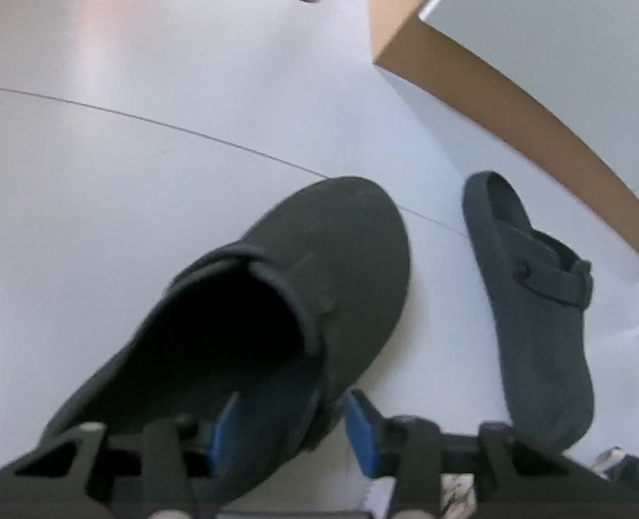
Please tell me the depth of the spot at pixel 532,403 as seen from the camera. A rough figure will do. 29 cm
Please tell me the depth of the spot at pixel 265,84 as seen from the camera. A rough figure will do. 38 cm
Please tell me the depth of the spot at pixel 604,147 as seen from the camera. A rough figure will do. 53 cm
